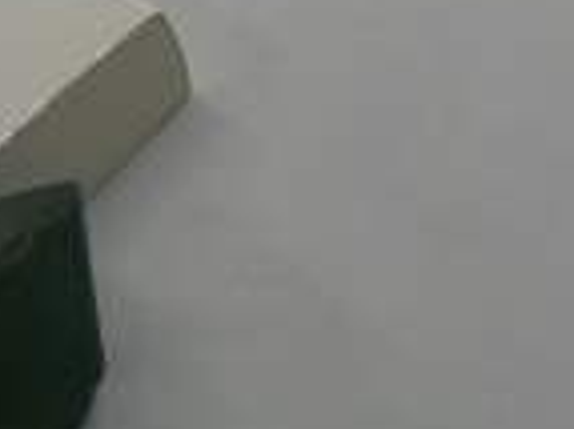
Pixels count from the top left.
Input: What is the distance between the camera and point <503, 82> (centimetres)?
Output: about 11.0 centimetres
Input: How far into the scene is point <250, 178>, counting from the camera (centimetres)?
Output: about 11.0 centimetres
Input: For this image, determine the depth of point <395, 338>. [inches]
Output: about 3.9 inches
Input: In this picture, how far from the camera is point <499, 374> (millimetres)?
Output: about 95 millimetres
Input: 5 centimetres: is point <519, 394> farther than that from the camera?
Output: yes
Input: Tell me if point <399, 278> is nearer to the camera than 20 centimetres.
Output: yes
